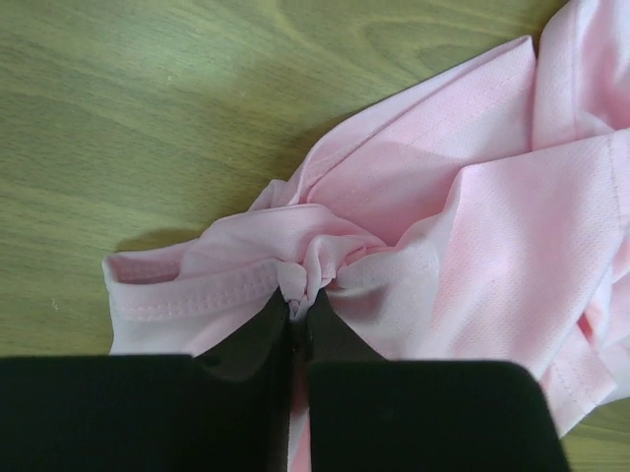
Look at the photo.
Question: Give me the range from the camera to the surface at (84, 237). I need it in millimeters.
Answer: 154

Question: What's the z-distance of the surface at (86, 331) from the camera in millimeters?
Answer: 166

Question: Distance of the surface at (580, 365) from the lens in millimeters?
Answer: 180

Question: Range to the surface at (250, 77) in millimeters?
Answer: 145

